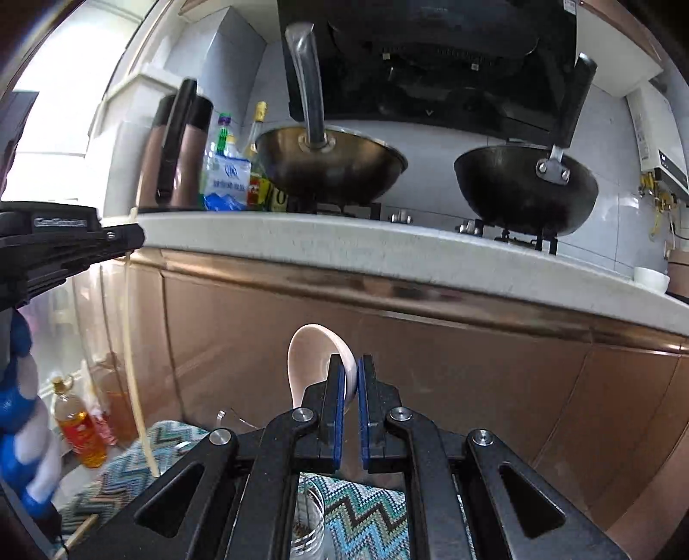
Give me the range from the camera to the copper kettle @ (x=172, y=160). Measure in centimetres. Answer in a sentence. From where the picture was taken, the copper kettle @ (x=172, y=160) is about 33.7 centimetres away.
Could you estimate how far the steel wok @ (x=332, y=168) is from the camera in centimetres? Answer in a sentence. The steel wok @ (x=332, y=168) is at a depth of 43.6 centimetres.
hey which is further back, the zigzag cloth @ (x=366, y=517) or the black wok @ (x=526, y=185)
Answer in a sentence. Given the zigzag cloth @ (x=366, y=517) and the black wok @ (x=526, y=185), the farther one from the lens is the black wok.
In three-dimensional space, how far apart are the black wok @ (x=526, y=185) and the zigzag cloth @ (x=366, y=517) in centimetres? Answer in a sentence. The distance of the black wok @ (x=526, y=185) from the zigzag cloth @ (x=366, y=517) is about 53.9 centimetres.
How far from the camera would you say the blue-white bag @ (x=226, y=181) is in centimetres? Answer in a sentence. The blue-white bag @ (x=226, y=181) lies at roughly 52.3 centimetres from the camera.
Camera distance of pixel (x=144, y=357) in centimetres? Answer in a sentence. Pixel (x=144, y=357) sits 37.1 centimetres from the camera.
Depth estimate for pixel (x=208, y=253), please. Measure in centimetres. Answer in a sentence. The z-distance from the camera to pixel (x=208, y=253) is 28.5 centimetres.
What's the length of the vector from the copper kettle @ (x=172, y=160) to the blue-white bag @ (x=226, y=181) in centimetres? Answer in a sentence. The distance separating the copper kettle @ (x=172, y=160) and the blue-white bag @ (x=226, y=181) is roughly 18.9 centimetres.
